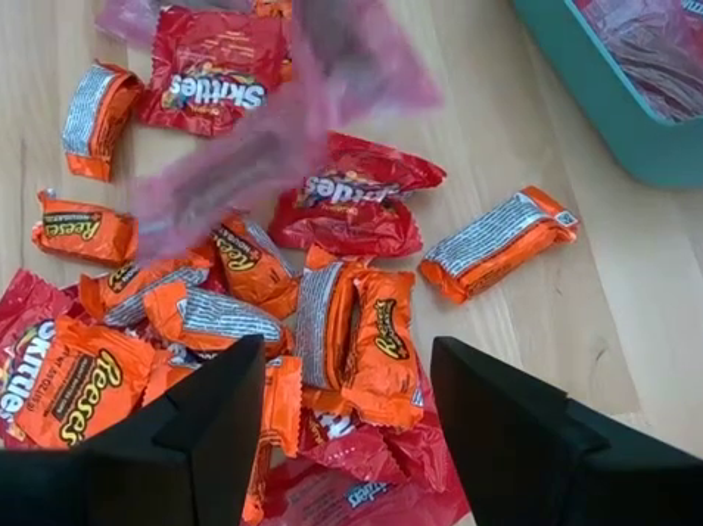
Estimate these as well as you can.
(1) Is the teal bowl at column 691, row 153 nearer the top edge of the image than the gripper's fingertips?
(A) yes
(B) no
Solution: (A)
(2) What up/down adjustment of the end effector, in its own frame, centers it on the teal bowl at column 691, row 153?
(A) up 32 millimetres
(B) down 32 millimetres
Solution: (A)
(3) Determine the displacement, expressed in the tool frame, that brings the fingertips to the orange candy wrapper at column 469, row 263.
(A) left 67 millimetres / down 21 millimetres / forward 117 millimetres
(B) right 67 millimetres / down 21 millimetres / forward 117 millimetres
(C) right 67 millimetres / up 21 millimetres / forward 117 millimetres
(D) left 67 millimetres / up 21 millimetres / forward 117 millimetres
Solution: (B)
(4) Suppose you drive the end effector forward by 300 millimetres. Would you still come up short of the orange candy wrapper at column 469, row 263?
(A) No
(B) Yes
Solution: (A)
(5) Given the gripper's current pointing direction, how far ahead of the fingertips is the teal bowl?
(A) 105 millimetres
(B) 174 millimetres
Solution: (A)
